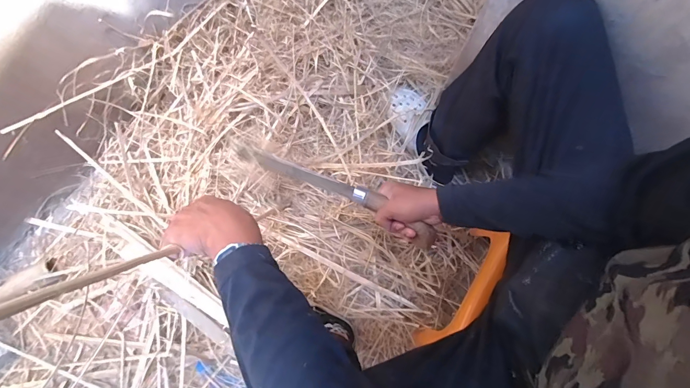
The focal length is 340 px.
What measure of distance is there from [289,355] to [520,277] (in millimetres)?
306

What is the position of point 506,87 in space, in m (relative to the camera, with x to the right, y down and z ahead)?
(0.226, -0.150, 0.480)

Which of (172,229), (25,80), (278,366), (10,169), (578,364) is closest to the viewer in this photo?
(278,366)

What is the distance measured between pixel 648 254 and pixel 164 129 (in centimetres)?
88.6

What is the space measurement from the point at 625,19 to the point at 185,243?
1.897 feet

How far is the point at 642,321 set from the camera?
27.0cm

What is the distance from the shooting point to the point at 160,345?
71.7cm

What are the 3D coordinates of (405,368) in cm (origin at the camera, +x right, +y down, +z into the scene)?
(7.3, 20.9, 40.7)

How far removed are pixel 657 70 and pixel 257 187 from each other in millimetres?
709

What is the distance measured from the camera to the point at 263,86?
2.628 ft

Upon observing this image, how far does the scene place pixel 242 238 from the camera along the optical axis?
0.344m

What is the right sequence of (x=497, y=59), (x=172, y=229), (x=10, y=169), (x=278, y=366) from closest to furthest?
(x=278, y=366), (x=172, y=229), (x=497, y=59), (x=10, y=169)

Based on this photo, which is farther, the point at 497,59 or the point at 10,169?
the point at 10,169

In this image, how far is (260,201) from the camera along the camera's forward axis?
2.608ft

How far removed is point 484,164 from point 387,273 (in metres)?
0.353

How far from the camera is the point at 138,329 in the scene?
2.476 ft

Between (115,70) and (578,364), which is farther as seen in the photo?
(115,70)

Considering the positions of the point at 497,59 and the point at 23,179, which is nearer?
the point at 497,59

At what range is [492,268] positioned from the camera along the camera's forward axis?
0.576 m

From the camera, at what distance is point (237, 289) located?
310 millimetres

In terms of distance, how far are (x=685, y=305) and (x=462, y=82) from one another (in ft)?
1.499

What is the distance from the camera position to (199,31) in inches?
31.18

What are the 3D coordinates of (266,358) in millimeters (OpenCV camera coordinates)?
(-65, 135, 280)
